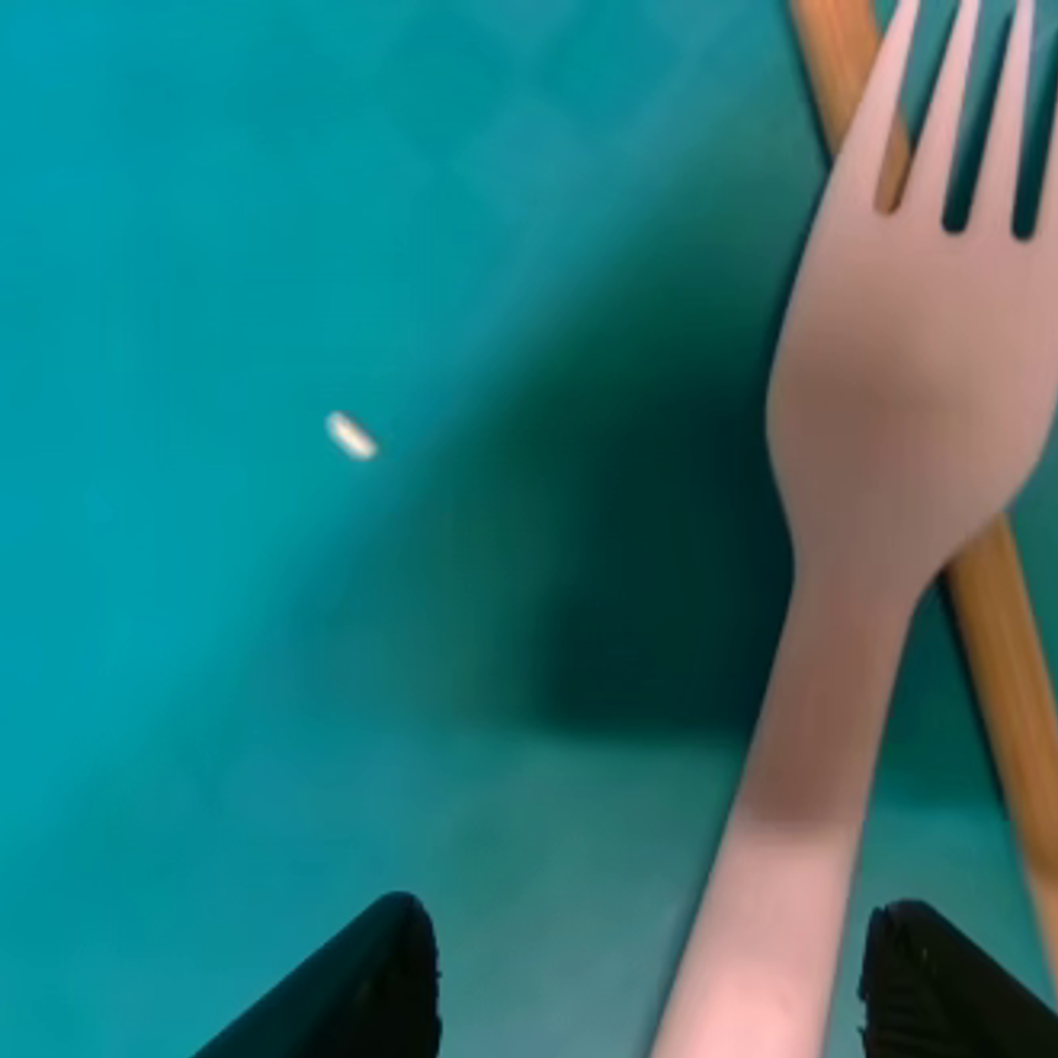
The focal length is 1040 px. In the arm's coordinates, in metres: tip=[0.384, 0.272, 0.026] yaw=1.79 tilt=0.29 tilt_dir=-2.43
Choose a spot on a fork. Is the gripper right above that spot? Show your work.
Fork: at (924, 341)
Spot straight below the gripper: (681, 828)
Error right in the image ≈ 0.025 m
Error up in the image ≈ 0.055 m
Image right, in the arm's axes = (cos(yaw), sin(yaw)) = (cos(1.79), sin(1.79)) = (-0.217, 0.976)
Image up, in the arm's axes = (-sin(yaw), cos(yaw)) = (-0.976, -0.217)
Move = error right * image right + error up * image up = 0.025 * (-0.217, 0.976) + 0.055 * (-0.976, -0.217) = (-0.059, 0.012) m
Target = tip + move = (0.384, 0.272) + (-0.059, 0.012) = (0.325, 0.284) m
Length of the move = sqrt((-0.059)^2 + 0.012^2) = 0.060 m
Lined up (within 0.02 m)? 0.060 >= 0.02, so no
